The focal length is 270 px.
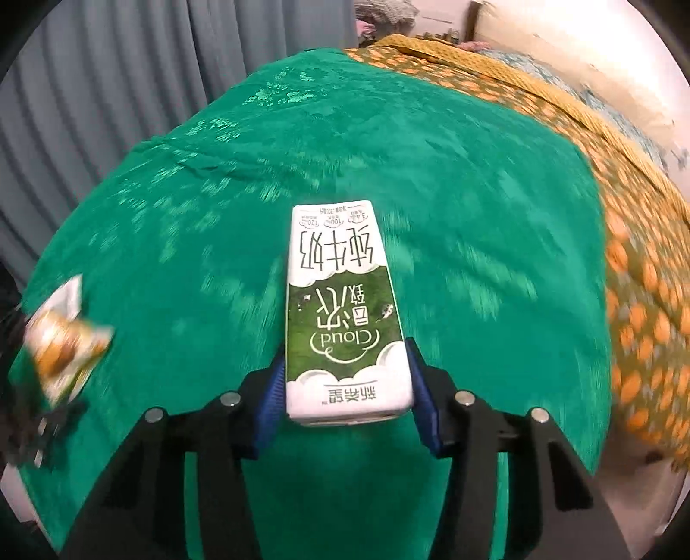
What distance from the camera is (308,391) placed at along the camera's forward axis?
0.293 feet

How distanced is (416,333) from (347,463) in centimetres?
8.3

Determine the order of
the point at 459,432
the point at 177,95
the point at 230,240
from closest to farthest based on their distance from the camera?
the point at 459,432 → the point at 230,240 → the point at 177,95

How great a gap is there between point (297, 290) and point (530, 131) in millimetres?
463

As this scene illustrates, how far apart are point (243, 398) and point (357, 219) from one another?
0.107 m

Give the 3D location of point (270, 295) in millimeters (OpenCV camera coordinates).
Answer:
(-47, 7, 164)

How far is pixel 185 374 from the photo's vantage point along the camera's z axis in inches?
5.26

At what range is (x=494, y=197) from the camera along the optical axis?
0.218 meters

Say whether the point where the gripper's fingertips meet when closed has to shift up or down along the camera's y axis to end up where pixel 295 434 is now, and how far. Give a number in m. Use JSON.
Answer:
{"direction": "down", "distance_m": 0.041}

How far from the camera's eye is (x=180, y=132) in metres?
0.312

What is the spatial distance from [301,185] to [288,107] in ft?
0.704

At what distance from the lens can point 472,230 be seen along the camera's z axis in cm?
19.4

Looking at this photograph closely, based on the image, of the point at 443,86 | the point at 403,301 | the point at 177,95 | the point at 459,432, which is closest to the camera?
the point at 459,432

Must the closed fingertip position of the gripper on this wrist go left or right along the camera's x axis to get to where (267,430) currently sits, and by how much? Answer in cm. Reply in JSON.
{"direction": "left", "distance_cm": 2.5}

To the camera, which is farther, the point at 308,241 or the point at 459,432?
the point at 308,241

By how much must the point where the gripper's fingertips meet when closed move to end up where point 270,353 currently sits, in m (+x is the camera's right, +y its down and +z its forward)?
(-0.044, 0.003, 0.015)

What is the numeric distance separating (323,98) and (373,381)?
0.415 meters

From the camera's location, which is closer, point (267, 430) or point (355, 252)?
point (267, 430)

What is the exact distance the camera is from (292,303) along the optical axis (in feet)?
0.368

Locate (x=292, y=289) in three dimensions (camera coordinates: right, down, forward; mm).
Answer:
(-23, 2, 116)

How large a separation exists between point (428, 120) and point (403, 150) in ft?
0.338

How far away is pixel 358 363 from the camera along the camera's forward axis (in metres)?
0.094

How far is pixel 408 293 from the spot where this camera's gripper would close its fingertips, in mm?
61

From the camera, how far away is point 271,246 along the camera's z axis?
0.185 meters

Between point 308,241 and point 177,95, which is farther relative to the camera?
point 177,95

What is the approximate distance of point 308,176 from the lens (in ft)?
0.745

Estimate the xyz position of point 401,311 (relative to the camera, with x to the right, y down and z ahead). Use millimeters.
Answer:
(34, 16, 158)
